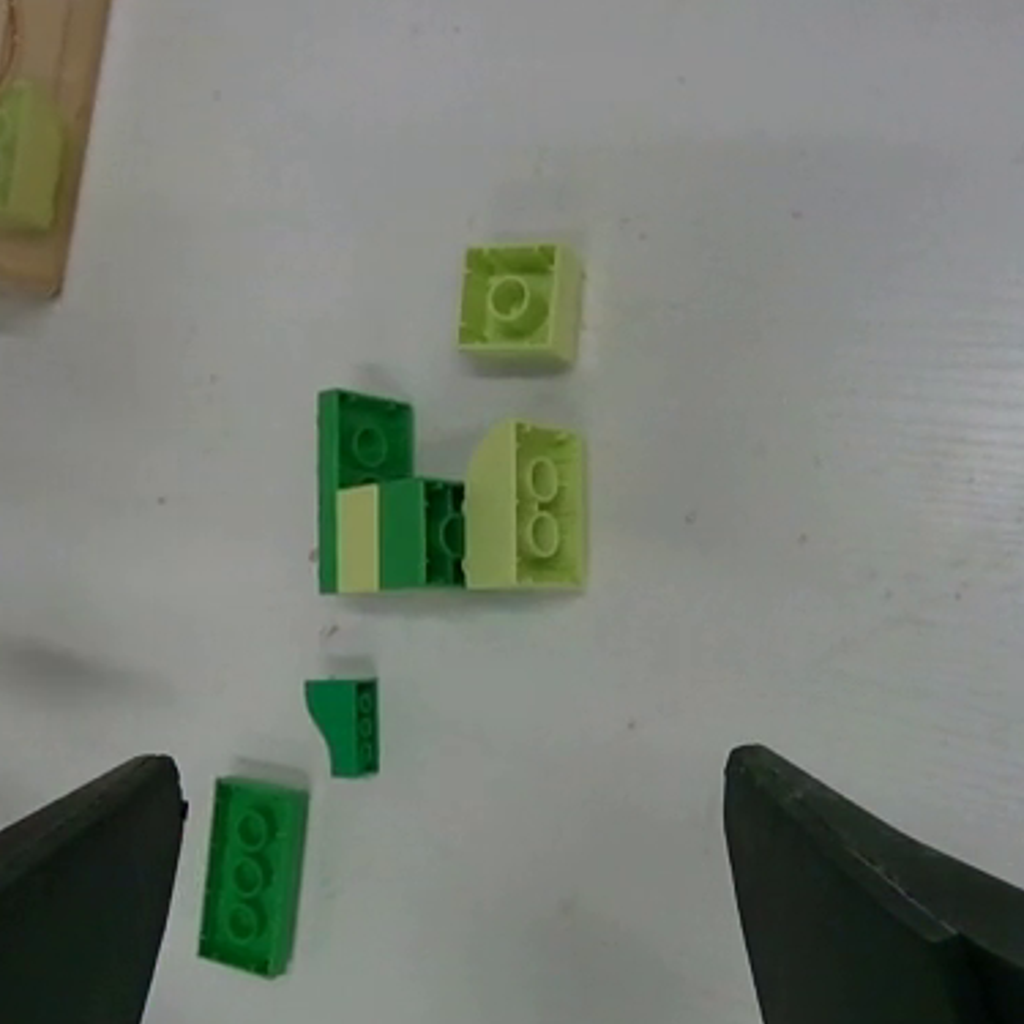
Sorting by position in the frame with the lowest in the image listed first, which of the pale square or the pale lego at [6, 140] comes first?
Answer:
the pale square
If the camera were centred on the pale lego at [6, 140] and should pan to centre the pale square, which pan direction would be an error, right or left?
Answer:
left
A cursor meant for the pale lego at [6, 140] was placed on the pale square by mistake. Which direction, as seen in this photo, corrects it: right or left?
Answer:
left
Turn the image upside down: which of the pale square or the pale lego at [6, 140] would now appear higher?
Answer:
the pale square
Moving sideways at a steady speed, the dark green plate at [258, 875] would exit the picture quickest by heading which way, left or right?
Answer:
left
